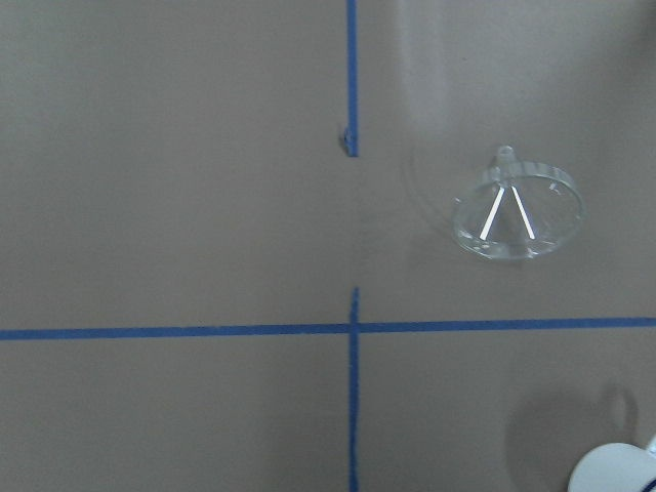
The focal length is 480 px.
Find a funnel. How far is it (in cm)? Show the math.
Pixel: (523, 209)
Edge pixels: (470, 190), (572, 236)
Apparent span = sqrt((572 - 470)^2 + (236 - 190)^2) = 112 px
Physical span: about 11.3 cm
Distance from the camera = focal length * physical span / apparent span = 480 * 11.3 / 112 = 48.4 cm
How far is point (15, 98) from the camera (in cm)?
48.5
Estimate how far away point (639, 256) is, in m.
0.485
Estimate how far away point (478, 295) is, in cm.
47.4
